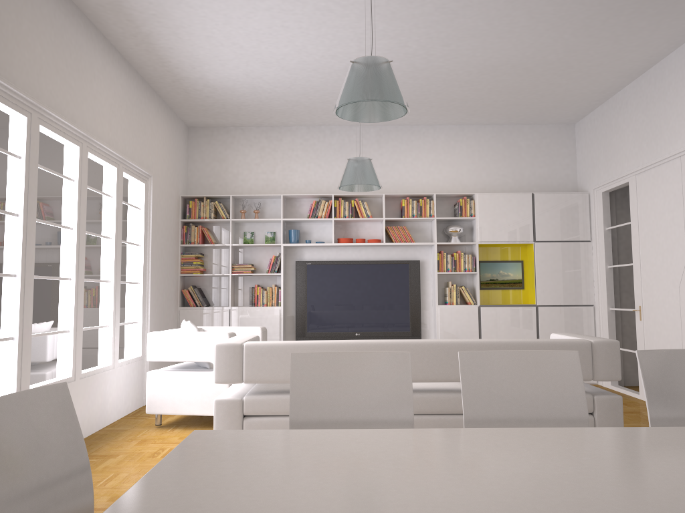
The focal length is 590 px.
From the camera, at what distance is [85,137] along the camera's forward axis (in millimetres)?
4880

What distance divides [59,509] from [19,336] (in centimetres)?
289

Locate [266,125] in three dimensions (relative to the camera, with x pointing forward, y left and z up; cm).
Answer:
(816, 104, 164)

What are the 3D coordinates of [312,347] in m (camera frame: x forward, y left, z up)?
(3.82, 0.20, -0.66)

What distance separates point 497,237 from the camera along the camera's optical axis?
771cm

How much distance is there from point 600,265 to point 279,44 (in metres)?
4.76

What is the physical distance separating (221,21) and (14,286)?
107 inches

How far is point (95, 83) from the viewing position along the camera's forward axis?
514cm

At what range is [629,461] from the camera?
1.51 meters

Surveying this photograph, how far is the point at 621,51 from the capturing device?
5759 mm

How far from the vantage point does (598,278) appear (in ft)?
24.5

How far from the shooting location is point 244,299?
7.94 m

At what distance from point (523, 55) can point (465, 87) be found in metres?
0.96

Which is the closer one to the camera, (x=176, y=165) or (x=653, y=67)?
(x=653, y=67)

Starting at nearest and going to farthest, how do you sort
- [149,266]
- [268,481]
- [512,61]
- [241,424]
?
[268,481]
[241,424]
[512,61]
[149,266]

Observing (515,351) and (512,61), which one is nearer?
(515,351)

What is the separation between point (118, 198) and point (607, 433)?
16.2 feet

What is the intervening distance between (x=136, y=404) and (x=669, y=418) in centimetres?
520

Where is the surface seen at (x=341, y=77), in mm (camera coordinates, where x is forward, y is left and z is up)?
(6408, 11, 1799)

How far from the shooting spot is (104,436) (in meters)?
4.92

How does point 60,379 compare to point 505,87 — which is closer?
point 60,379

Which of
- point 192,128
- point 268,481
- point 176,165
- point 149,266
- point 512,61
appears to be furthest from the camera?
point 192,128

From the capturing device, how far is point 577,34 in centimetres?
538
